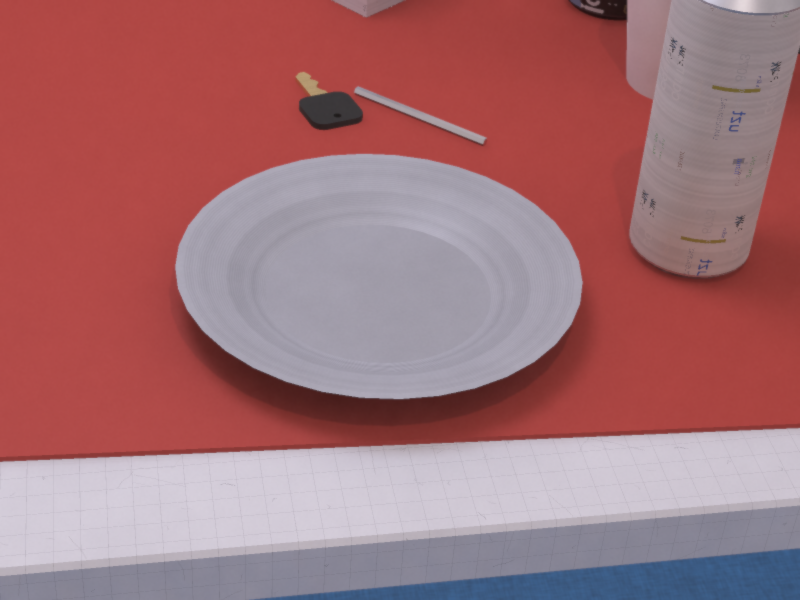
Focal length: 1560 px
Input: Any idea how far the plate at column 378, row 276 is from pixel column 781, row 170? Answer in a sentence.
Output: They're about 22.0 centimeters apart.
Input: Any idea how far the key at column 327, row 106 is from pixel column 137, row 365? Answer in a sentence.
Output: They're about 20.8 centimeters apart.
Input: Any idea how far pixel column 113, row 264 is from pixel column 789, row 76? Answer in a sentence.
Output: They're about 28.9 centimeters apart.
Input: Any idea how far pixel column 557, row 332 is from pixel column 465, row 23? Answer in a sentence.
Output: They're about 28.8 centimeters apart.
Input: What is the distance between the camera and the plate at column 378, row 276? Tell me briefly.
Output: Around 65.5 centimeters.
Input: Which one is deeper in the image, the key at column 327, row 106 or pixel column 793, row 505? Answer in a sentence.
Output: It's the key at column 327, row 106.
